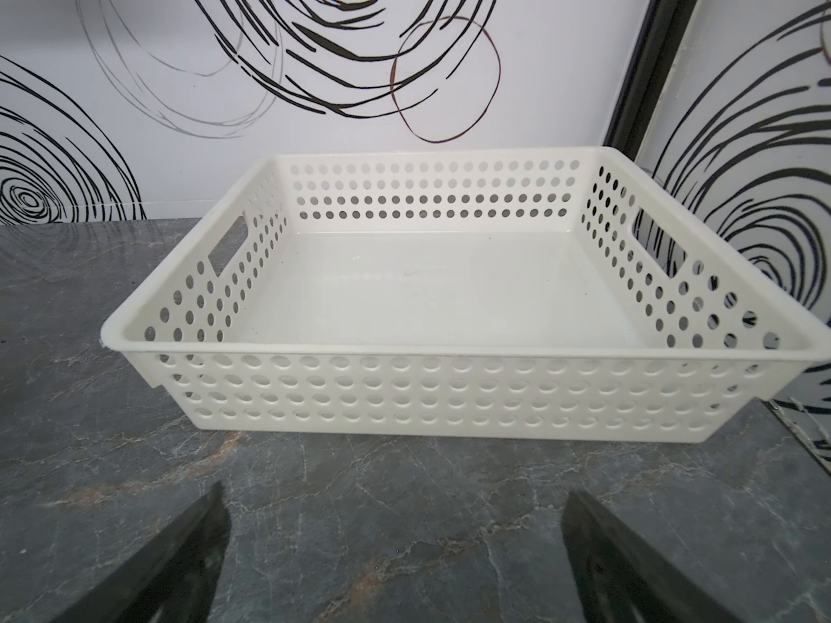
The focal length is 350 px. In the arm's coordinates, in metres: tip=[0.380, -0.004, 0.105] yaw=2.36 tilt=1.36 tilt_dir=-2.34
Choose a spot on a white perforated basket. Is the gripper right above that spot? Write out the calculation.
White perforated basket: pixel (464, 293)
Going straight down, the gripper lands at: (410, 611)
Error right in the picture ≈ 0.053 m
Error up in the picture ≈ 0.208 m
Picture right, in the arm's axes = (cos(yaw), sin(yaw)) = (cos(2.36), sin(2.36)) = (-0.710, 0.704)
Picture up, in the arm's axes = (-sin(yaw), cos(yaw)) = (-0.704, -0.710)
Move = error right × picture right + error up × picture up = 0.053 × (-0.710, 0.704) + 0.208 × (-0.704, -0.710) = (-0.184, -0.110) m
New position = tip + move = (0.380, -0.004) + (-0.184, -0.110) = (0.196, -0.114) m
Length of the move = √((-0.184)² + (-0.110)²) = 0.214 m
Lined up (within 0.02 m)? 0.214 ≥ 0.02, so no
